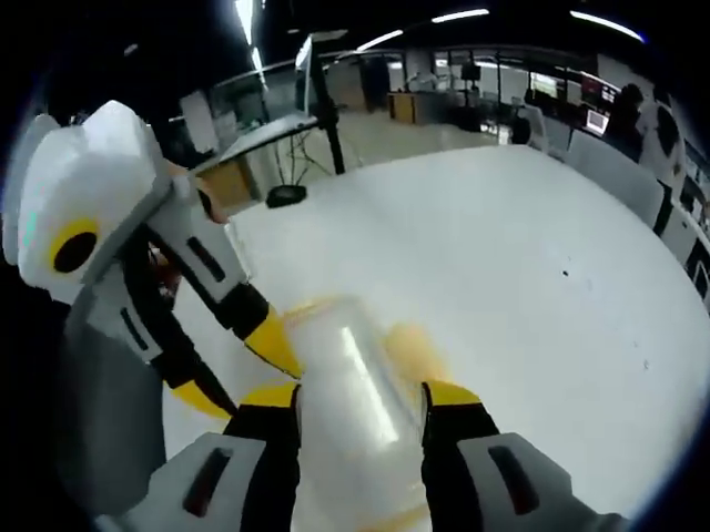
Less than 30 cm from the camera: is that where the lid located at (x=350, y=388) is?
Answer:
yes
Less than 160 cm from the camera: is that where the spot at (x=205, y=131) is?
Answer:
no
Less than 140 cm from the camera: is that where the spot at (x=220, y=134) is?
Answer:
no
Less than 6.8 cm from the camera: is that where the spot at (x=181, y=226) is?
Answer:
no
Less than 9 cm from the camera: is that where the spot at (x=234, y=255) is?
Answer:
no
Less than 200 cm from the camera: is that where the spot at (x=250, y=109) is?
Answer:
no
